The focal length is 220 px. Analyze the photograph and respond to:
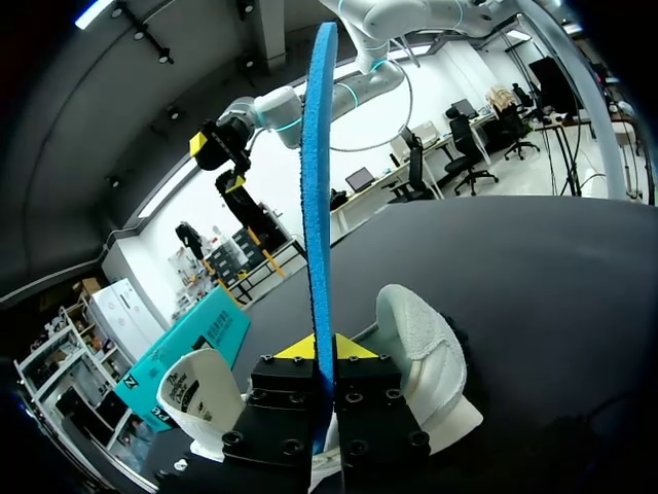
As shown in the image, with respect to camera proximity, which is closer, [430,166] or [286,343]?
[286,343]

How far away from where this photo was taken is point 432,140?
9.927ft

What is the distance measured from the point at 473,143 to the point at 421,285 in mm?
2904

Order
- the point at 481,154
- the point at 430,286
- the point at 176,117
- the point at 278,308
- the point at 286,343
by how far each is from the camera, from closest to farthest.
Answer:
the point at 430,286, the point at 286,343, the point at 278,308, the point at 176,117, the point at 481,154

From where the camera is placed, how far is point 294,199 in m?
2.996

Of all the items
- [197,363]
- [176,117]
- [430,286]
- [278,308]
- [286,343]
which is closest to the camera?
[197,363]

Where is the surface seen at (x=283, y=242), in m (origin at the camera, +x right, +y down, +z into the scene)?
(-0.539, -0.124, 2.638)

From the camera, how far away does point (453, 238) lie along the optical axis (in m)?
0.338

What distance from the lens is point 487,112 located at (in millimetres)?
2707

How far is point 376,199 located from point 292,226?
1278 mm

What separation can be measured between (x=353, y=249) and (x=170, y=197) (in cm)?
348.4

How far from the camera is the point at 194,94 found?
202.1 centimetres

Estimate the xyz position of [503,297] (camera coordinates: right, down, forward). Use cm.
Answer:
(18.6, 4.8, 17.0)

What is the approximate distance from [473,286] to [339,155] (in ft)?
10.175

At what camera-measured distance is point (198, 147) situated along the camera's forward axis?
0.832 ft

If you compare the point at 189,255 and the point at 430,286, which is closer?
the point at 430,286

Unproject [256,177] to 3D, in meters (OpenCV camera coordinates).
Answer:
(-1.026, -1.090, 2.917)

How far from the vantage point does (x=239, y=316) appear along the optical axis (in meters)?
0.613

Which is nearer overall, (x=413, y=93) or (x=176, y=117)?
(x=176, y=117)

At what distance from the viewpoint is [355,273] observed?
0.495 m

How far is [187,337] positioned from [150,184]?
333.0cm

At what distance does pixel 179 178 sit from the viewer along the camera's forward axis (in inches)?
99.02

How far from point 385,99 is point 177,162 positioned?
11.243 ft
